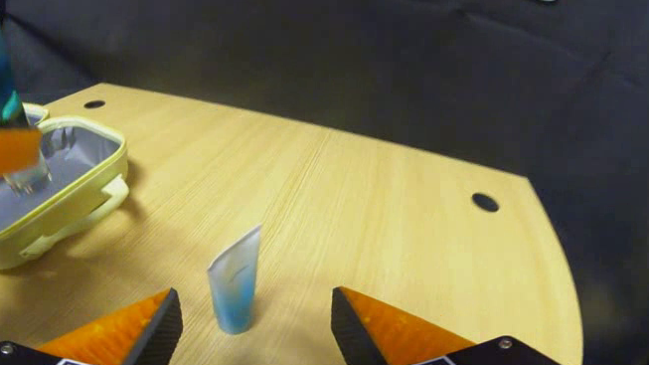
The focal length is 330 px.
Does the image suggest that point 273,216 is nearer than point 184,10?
Yes

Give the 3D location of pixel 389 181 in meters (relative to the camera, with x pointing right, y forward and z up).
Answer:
(0.105, 0.513, 0.001)

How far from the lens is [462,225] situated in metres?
0.449

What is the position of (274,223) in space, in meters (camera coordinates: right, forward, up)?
(-0.061, 0.396, -0.058)

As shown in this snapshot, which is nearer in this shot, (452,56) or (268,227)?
(268,227)

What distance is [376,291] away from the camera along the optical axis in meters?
0.332

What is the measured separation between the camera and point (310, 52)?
0.522 metres

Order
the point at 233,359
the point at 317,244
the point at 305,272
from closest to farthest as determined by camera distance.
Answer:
1. the point at 233,359
2. the point at 305,272
3. the point at 317,244

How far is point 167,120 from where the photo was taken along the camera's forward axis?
1.871 feet

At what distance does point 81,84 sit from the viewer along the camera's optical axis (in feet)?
2.227

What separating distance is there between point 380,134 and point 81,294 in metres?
0.568

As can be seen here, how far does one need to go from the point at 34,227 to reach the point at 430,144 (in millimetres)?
638

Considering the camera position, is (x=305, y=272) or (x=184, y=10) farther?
(x=184, y=10)

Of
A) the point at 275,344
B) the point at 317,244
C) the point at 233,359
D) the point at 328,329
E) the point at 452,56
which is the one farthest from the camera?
the point at 452,56

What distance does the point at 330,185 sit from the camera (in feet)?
1.575

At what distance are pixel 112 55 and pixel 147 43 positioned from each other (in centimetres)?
13.3

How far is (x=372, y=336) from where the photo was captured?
111mm

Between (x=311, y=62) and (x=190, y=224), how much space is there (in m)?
0.377

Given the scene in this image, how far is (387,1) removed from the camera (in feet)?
1.394

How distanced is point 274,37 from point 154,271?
0.470 meters

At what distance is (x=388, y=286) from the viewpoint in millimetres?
341

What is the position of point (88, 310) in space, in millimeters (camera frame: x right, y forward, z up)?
(-220, 228, -152)

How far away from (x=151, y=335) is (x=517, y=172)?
0.684m
